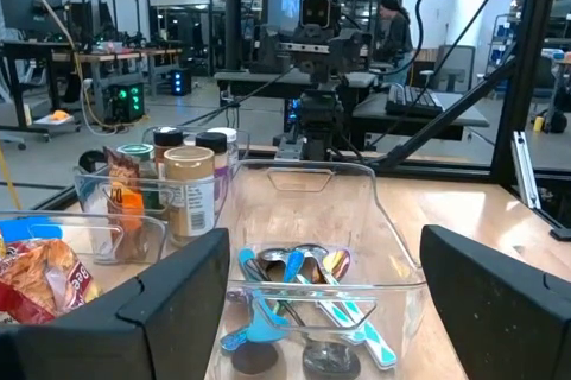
(1) Forward distance along the gripper's pointing direction, fingertips to the spoon bin seen at <312, 249>? Answer in centimeters.
Solution: 28.5 cm
